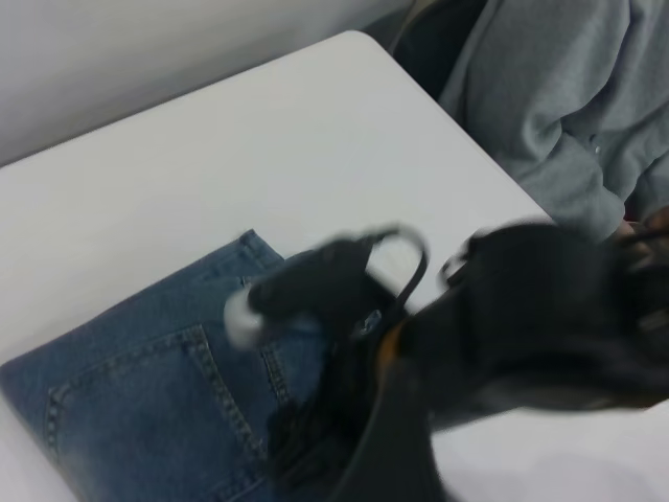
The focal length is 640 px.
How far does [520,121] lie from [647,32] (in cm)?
16.8

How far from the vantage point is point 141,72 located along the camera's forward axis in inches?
25.47

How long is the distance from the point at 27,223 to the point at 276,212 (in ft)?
0.642

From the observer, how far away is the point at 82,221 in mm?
500

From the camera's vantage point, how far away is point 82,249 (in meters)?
0.487

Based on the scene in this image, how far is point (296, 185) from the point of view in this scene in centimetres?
59.0

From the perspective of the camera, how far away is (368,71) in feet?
2.356

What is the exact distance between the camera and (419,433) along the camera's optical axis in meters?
0.098

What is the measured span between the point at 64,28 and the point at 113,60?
73mm

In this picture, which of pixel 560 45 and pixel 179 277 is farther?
pixel 560 45

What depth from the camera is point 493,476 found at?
19.09 inches

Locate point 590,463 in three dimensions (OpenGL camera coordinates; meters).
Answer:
(0.201, -0.166, -0.523)

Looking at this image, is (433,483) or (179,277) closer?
(433,483)

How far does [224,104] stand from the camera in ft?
2.019

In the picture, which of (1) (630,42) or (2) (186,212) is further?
(1) (630,42)

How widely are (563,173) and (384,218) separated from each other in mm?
395

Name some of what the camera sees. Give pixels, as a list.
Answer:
- pants (136, 407)

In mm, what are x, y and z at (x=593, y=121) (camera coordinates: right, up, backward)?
(329, 179, -846)
